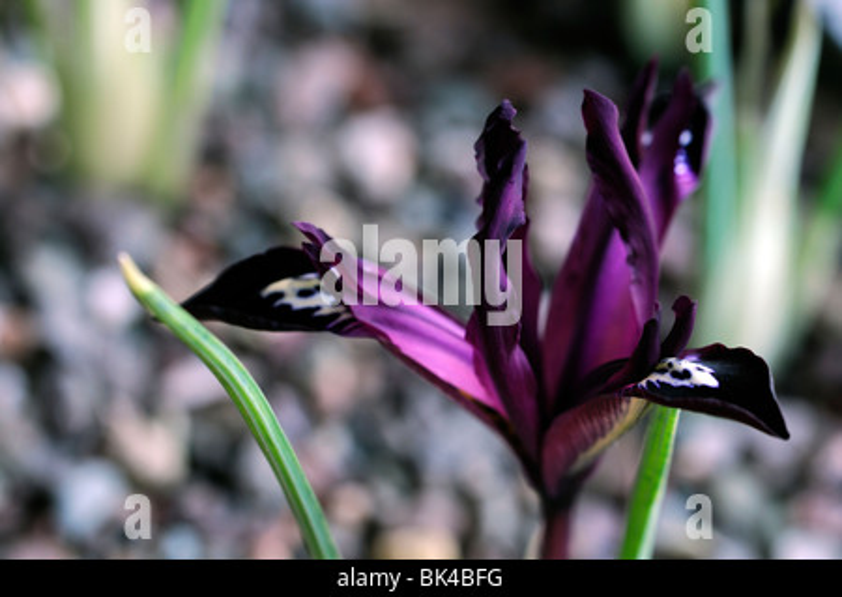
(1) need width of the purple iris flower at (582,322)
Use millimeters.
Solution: approximately 59 mm
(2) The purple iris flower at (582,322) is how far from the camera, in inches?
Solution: approximately 7.0 in
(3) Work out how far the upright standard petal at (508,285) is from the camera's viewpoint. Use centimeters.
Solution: approximately 16.0 cm
